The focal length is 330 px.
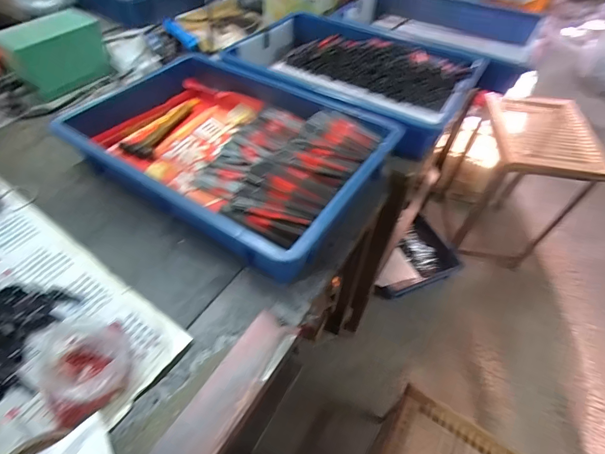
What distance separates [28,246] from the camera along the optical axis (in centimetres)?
44.7

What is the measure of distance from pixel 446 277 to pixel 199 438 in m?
1.010

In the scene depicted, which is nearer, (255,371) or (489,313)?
(255,371)

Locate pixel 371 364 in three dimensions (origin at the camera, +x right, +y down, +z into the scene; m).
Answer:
(0.201, 0.397, 0.981)

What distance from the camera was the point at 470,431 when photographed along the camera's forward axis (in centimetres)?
60.5

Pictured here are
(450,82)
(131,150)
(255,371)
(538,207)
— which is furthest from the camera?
(538,207)

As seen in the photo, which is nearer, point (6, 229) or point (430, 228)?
point (6, 229)

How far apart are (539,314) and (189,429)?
110.1cm

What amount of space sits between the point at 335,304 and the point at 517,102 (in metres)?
0.804

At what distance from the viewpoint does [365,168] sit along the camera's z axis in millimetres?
416

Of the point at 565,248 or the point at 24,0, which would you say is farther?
the point at 565,248

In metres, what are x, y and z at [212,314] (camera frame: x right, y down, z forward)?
(-0.101, 0.098, 0.380)

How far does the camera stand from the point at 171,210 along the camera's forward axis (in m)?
0.473

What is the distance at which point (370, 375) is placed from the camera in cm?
95.8

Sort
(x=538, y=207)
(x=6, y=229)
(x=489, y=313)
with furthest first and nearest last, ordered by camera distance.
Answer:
(x=538, y=207), (x=489, y=313), (x=6, y=229)

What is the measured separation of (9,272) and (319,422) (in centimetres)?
76.2

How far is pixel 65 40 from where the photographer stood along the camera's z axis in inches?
23.26

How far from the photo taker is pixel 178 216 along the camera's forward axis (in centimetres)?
47.0

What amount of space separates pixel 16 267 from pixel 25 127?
32.2 cm

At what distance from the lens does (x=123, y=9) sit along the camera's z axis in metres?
0.808

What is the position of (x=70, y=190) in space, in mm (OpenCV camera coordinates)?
(-365, -58, 523)

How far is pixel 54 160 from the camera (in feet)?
1.859

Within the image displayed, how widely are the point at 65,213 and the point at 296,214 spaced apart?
345 millimetres
